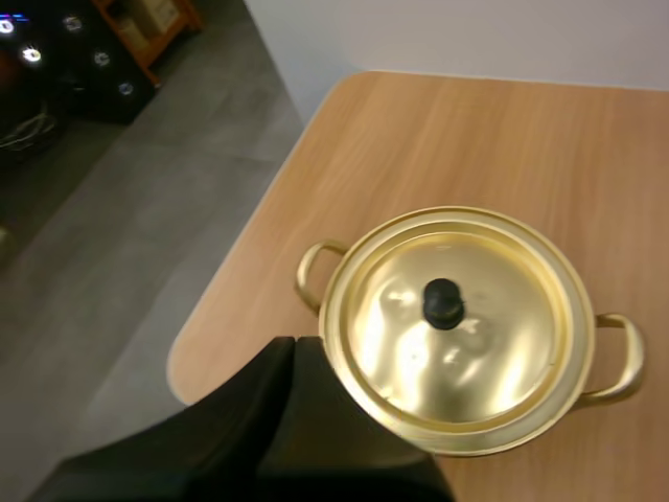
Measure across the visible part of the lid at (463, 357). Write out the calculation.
Actual size ~ 16.8 cm
Edges: (414, 211), (495, 452)
Size in pixels = sqrt((495 - 414)**2 + (452 - 211)**2) = 254 px
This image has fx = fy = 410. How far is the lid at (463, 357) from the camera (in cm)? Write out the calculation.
Depth = focal length * actual size / size in pixels = 410 * 16.8 / 254 = 27.1 cm
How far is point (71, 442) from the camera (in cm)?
120.4
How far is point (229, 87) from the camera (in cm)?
196.1
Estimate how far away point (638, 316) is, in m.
0.301
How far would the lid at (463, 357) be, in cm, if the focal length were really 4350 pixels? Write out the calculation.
Depth = focal length * actual size / size in pixels = 4350 * 16.8 / 254 = 287.7 cm
